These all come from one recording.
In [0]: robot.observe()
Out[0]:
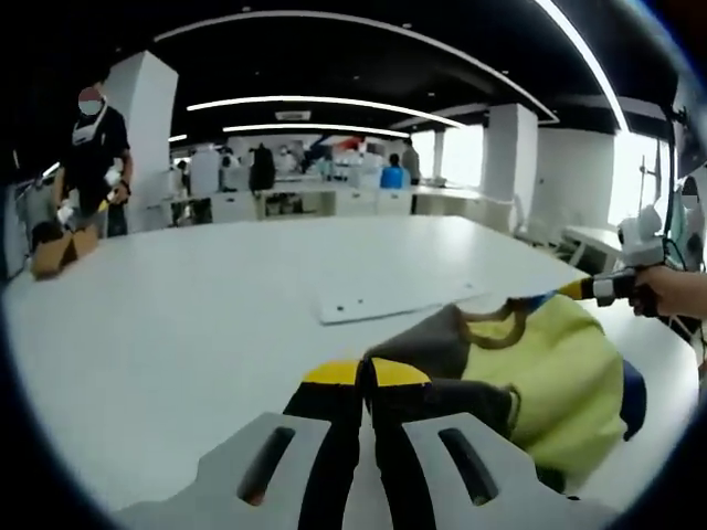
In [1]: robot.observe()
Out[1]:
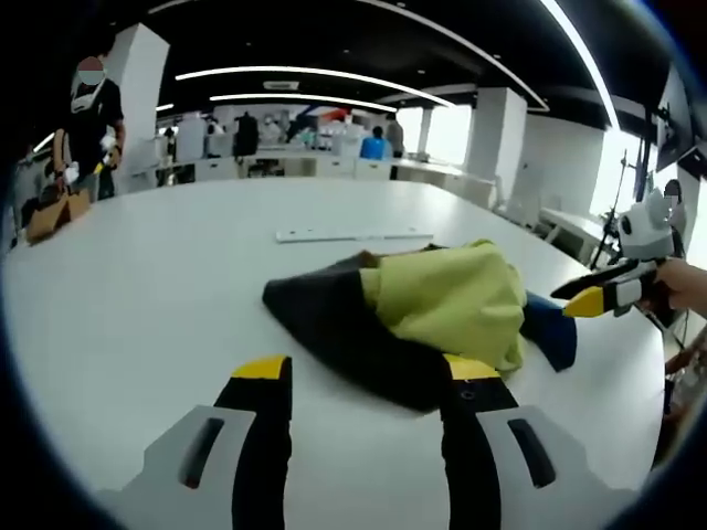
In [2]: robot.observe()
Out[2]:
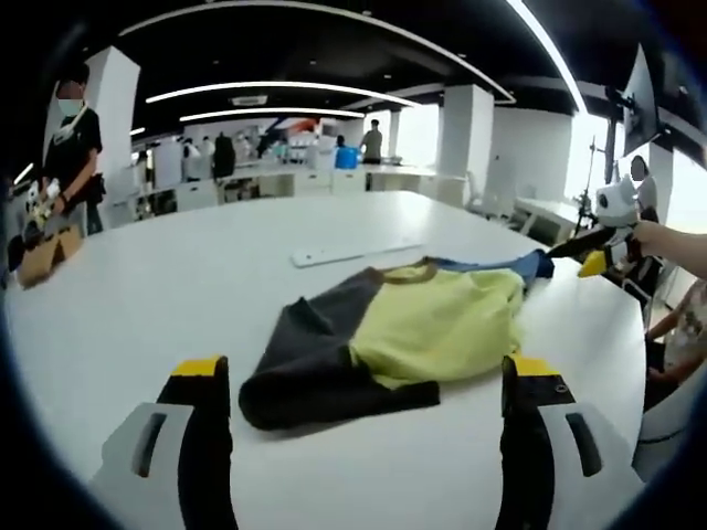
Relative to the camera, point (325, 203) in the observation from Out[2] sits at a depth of 0.81 meters.
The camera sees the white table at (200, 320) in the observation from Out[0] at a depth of 0.24 meters.
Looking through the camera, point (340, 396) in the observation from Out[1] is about 0.14 meters away.
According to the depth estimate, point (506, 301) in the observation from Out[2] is 0.23 meters from the camera.
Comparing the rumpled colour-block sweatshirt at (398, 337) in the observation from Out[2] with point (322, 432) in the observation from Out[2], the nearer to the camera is point (322, 432) in the observation from Out[2].
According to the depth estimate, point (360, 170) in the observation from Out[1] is 2.23 meters from the camera.
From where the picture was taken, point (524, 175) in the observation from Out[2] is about 3.66 meters away.
